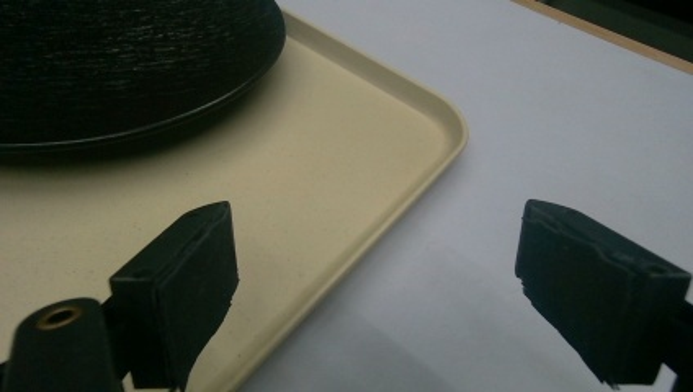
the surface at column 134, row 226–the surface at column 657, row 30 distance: 68.1 in.
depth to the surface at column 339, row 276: 5.1 in.
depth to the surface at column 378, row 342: 5.0 in.
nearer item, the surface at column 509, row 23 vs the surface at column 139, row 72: The surface at column 139, row 72.
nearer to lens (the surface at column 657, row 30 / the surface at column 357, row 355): The surface at column 357, row 355.
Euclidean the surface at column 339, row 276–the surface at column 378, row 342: 1.1 in.
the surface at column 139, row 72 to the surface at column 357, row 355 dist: 6.9 in.
